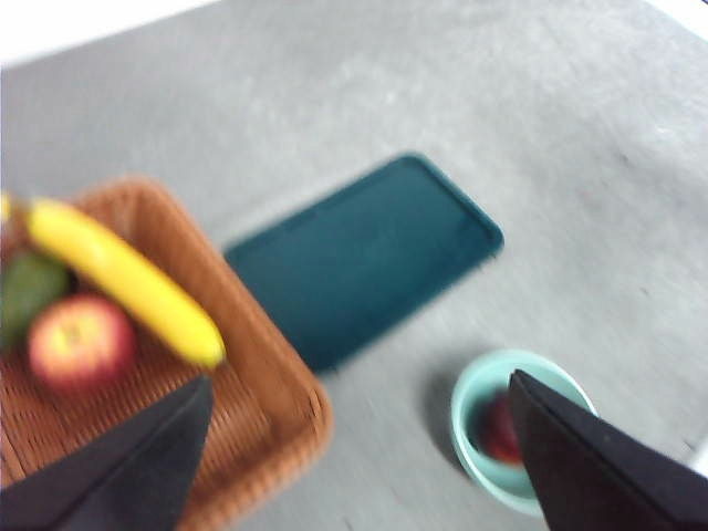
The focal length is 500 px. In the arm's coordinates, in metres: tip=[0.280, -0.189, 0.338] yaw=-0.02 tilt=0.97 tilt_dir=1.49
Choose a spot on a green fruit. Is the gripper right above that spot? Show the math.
Green fruit: at (28, 292)
Spot straight below the gripper: below the picture
Error right in the picture: about -0.233 m
Error up in the picture: about 0.155 m
Picture right, in the arm's axes = (cos(yaw), sin(yaw)) = (cos(-0.02), sin(-0.02)) = (1.000, -0.020)
Picture up, in the arm's axes = (-sin(yaw), cos(yaw)) = (0.020, 1.000)
Move = error right * picture right + error up * picture up = -0.233 * (1.000, -0.020) + 0.155 * (0.020, 1.000) = (-0.230, 0.160) m
Goal = tip + move = (0.280, -0.189) + (-0.230, 0.160) = (0.050, -0.029) m
Distance to move = sqrt((-0.230)^2 + 0.160^2) = 0.280 m
Lined up (within 0.02 m)? 0.280 >= 0.02, so no
